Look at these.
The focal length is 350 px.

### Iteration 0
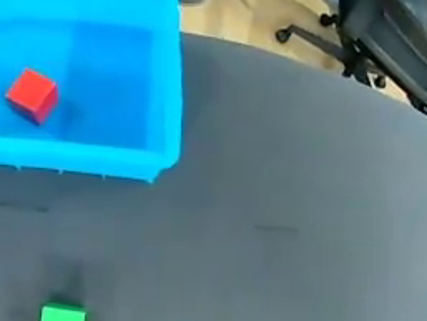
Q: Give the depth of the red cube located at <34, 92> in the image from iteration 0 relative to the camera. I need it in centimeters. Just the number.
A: 23.5
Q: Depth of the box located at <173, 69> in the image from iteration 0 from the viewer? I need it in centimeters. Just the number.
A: 23.3

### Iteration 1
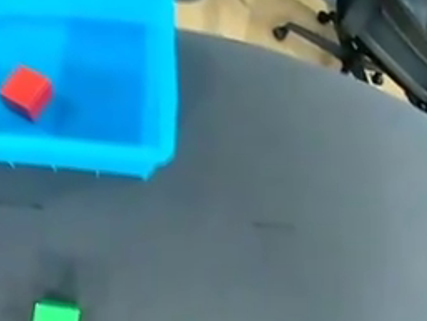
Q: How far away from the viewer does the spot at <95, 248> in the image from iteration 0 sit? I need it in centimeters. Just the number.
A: 24.7
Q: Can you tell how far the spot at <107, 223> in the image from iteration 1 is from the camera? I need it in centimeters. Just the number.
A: 25.4
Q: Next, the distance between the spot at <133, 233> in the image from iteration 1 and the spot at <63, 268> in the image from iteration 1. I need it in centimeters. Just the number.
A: 6.0
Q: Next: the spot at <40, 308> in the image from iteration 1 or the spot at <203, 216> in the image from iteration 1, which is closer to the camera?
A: spot at <40, 308> in the image from iteration 1
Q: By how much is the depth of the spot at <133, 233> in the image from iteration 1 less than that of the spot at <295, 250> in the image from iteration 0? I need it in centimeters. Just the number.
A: 4.8
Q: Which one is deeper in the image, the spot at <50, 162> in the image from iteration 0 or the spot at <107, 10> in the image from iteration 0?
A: spot at <107, 10> in the image from iteration 0
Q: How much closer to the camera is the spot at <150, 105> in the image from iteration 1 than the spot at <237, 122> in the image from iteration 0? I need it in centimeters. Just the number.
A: 5.4
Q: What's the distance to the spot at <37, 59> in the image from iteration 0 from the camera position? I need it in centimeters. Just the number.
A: 27.5
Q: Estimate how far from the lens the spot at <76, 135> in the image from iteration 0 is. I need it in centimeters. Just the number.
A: 26.7
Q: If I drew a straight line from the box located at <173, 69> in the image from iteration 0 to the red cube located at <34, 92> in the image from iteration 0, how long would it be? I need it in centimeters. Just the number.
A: 10.5
